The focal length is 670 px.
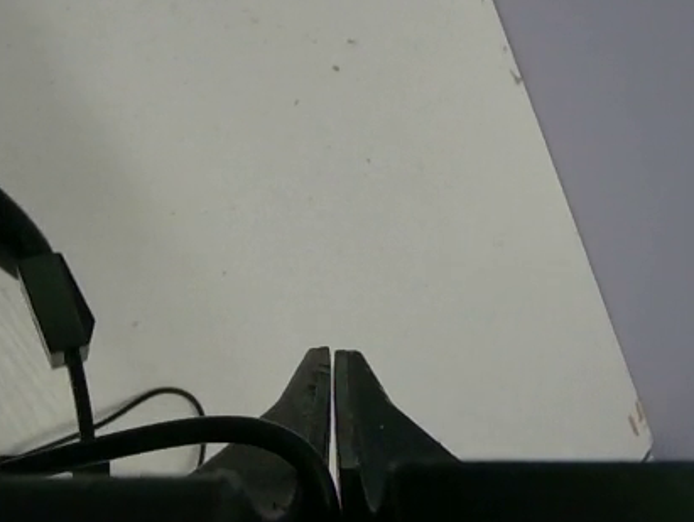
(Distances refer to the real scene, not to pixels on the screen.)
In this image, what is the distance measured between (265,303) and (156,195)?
0.099 m

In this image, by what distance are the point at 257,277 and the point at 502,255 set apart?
25.6cm

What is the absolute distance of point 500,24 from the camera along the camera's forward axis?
60.3 centimetres

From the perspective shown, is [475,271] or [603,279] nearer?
[475,271]

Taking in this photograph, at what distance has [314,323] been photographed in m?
0.457

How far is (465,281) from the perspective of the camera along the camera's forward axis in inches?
22.01

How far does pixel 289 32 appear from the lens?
0.452 m

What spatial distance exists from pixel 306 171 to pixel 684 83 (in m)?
0.317

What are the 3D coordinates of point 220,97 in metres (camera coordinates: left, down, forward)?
(0.080, -0.103, 0.415)

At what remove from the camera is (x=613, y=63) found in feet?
1.827

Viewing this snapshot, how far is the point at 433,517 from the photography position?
0.033 m

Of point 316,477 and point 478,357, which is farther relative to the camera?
point 478,357

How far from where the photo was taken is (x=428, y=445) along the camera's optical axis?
9.0 cm

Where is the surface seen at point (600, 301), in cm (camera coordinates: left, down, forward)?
(-26.5, 4.2, 69.6)

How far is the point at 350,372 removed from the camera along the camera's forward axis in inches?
4.94

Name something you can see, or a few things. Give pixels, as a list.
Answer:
- thin black cord [196,433]

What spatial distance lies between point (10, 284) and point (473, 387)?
1.216ft

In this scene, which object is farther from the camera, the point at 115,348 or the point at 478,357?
the point at 478,357
